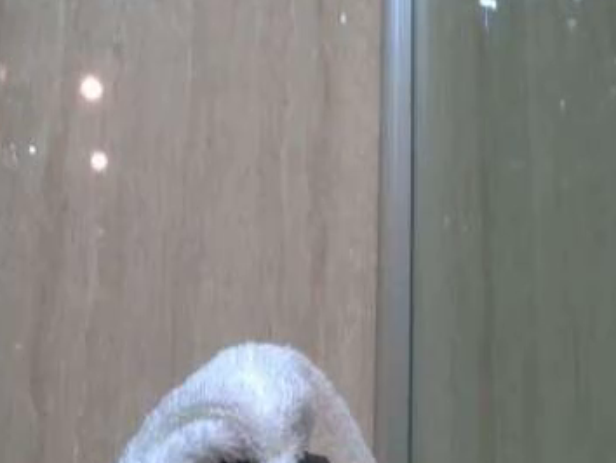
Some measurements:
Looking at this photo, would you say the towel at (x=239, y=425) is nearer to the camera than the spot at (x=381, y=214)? yep
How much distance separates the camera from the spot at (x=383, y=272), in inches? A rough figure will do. 30 inches
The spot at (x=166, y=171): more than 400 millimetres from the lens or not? yep
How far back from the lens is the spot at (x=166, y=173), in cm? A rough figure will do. 69 centimetres
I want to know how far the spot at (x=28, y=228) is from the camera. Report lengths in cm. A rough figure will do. 62 centimetres
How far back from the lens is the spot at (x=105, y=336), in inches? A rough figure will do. 25 inches
